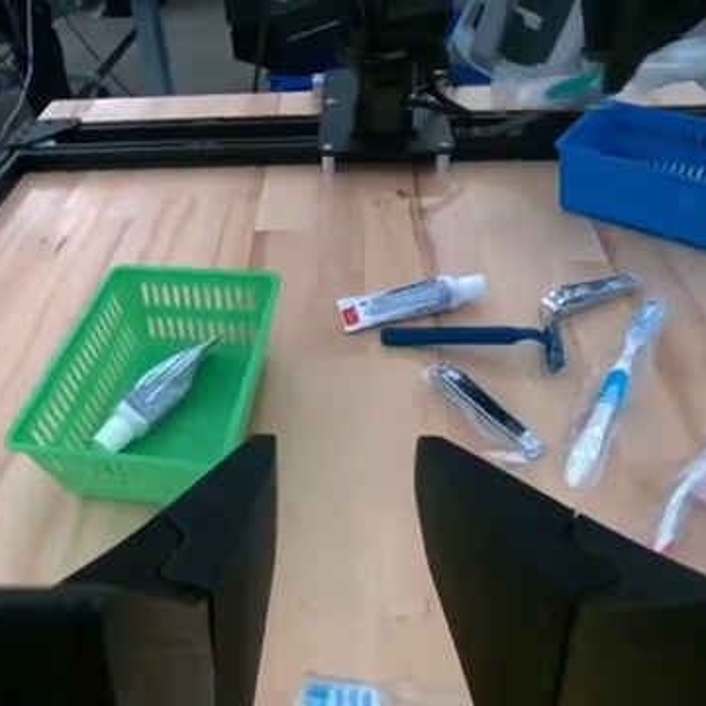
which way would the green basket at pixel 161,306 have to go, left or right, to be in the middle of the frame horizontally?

Right.

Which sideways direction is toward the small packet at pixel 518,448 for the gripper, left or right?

Right.

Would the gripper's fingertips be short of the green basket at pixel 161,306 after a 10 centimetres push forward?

Yes.

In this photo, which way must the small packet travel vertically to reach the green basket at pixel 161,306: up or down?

Up.

